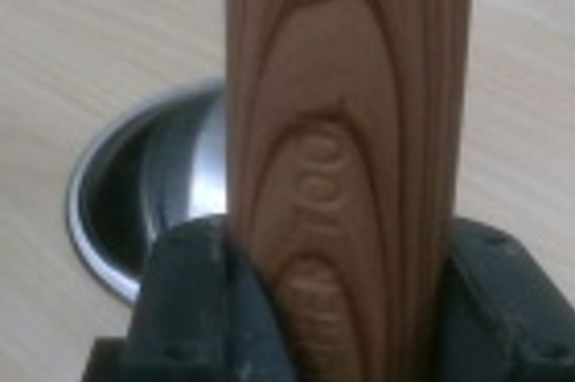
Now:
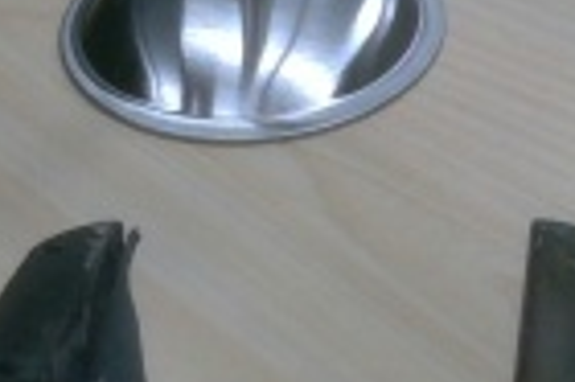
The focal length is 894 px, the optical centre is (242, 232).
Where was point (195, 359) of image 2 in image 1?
out of view
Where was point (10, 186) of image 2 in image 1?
[12, 376]
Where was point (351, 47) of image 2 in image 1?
hidden
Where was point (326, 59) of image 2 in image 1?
hidden
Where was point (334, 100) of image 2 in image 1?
hidden
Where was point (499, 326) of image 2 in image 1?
out of view
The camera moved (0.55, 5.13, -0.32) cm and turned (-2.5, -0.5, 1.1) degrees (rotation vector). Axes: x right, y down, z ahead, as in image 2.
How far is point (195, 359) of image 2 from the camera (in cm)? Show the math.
Same point in image 1: out of view, so can't triangulate
Depth by eye ≈ 24.8 cm
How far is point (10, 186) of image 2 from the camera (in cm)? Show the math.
Same point in image 1: (12, 376)
Lens distortion: small
Without the rotation = (12, 376) rotated by (2.5, 0.5, -1.1) degrees = (24, 340)
Parallax in y = 340 − 186 = 154 px
Pixels from centre = 340 − 232 = 108 px
Depth = (focal length × move down − pixels from centre × move ahead) / parallax = (894 × 5.13 − 108 × (-0.32)) / 154 = (4586.22 − (-34.56)) / 154 = 4620.78 / 154 = 30.0 cm
